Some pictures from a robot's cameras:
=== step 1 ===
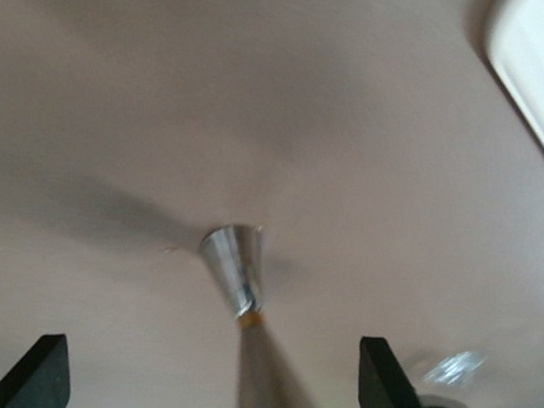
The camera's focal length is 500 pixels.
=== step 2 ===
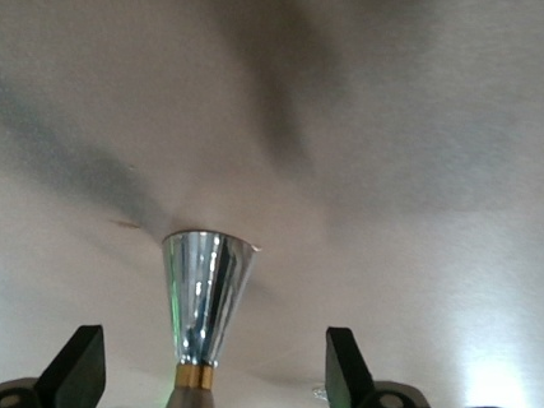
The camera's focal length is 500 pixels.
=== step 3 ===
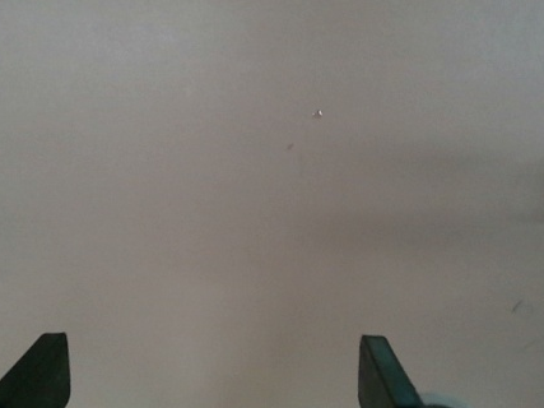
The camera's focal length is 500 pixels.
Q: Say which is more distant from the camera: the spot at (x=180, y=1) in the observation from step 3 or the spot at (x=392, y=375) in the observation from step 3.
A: The spot at (x=180, y=1) in the observation from step 3
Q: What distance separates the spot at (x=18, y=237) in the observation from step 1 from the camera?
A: 25.0 centimeters
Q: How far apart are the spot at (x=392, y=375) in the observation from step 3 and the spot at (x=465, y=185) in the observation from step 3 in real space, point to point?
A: 53.5 centimeters
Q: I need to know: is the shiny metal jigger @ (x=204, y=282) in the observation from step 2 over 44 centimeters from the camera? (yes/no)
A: No
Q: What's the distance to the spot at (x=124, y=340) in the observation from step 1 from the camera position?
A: 35.9 centimeters
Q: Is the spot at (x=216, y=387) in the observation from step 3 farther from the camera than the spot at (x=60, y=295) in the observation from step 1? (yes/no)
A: Yes
